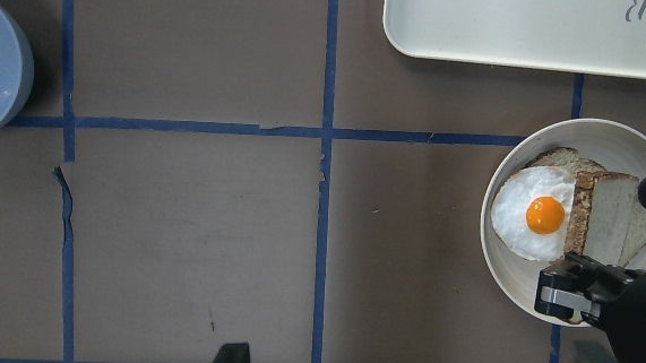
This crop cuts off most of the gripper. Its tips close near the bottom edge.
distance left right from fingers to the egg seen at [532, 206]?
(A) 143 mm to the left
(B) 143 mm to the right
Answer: (B)
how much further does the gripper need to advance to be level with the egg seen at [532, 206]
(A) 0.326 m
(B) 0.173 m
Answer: (A)
